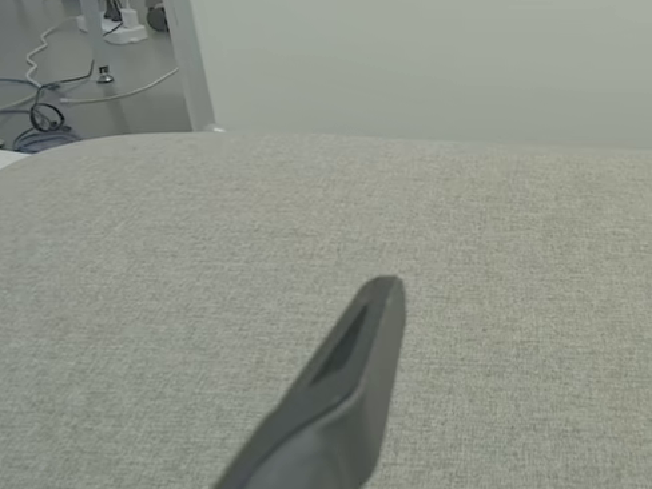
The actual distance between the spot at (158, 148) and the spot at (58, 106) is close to 1234 mm.
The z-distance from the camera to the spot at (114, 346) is 308 mm.
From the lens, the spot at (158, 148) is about 500 mm away.
